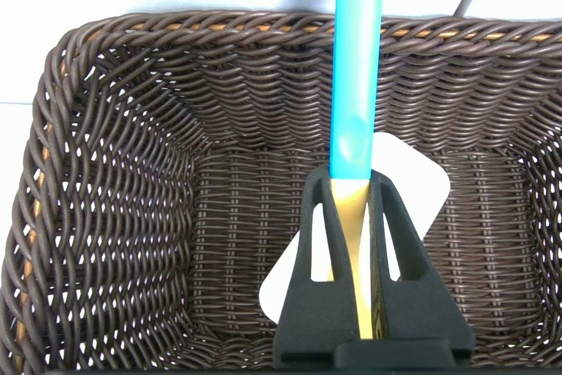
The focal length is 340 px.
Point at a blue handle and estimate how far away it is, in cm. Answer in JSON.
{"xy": [346, 150], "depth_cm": 11.8}
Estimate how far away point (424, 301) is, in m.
0.08
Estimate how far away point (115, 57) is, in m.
0.16
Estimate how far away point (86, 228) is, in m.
0.15
